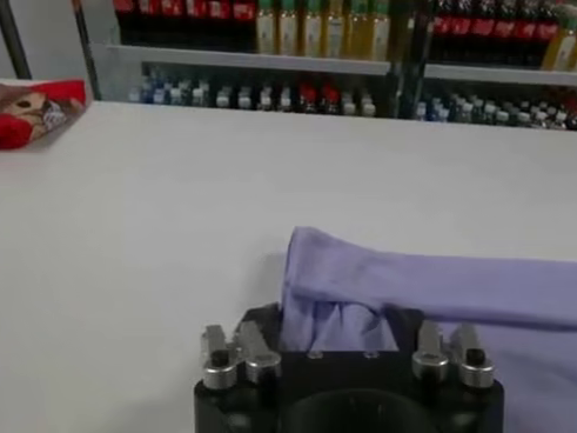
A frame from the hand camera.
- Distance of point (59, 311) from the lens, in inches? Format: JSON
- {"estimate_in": 9.9}
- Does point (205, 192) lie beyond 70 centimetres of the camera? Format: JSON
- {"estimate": false}
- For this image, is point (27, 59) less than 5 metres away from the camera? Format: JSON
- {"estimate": true}
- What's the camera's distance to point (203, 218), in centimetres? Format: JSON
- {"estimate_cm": 34.2}
